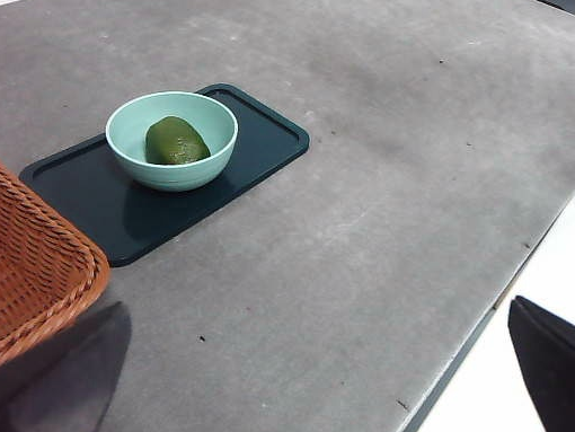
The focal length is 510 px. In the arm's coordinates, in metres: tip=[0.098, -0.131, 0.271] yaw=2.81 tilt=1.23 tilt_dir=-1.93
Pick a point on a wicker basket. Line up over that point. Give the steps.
Wicker basket: pixel (9, 269)
Going straight down, the gripper lands: below the image
Error right in the image ≈ -0.235 m
Error up in the image ≈ 0.201 m
Image right, in the arm's axes = (cos(yaw), sin(yaw)) = (cos(2.81), sin(2.81)) = (-0.946, 0.326)
Image up, in the arm's axes = (-sin(yaw), cos(yaw)) = (-0.326, -0.946)
Move = error right × image right + error up × image up = -0.235 × (-0.946, 0.326) + 0.201 × (-0.326, -0.946) = (0.157, -0.267) m
Target = tip + move = (0.098, -0.131) + (0.157, -0.267) = (0.255, -0.398) m
Distance to move = √(0.157² + (-0.267)²) = 0.310 m
Lined up to begin with (within 0.02 m)? 0.310 ≥ 0.02, so no
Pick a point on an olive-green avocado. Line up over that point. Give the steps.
Olive-green avocado: pixel (176, 141)
Going straight down, the gripper lands: below the image
Error right in the image ≈ -0.127 m
Error up in the image ≈ 0.334 m
Image right, in the arm's axes = (cos(yaw), sin(yaw)) = (cos(2.81), sin(2.81)) = (-0.946, 0.326)
Image up, in the arm's axes = (-sin(yaw), cos(yaw)) = (-0.326, -0.946)
Move = error right × image right + error up × image up = -0.127 × (-0.946, 0.326) + 0.334 × (-0.326, -0.946) = (0.011, -0.357) m
Target = tip + move = (0.098, -0.131) + (0.011, -0.357) = (0.109, -0.488) m
Distance to move = √(0.011² + (-0.357)²) = 0.357 m
Lined up to begin with (within 0.02 m)? 0.357 ≥ 0.02, so no
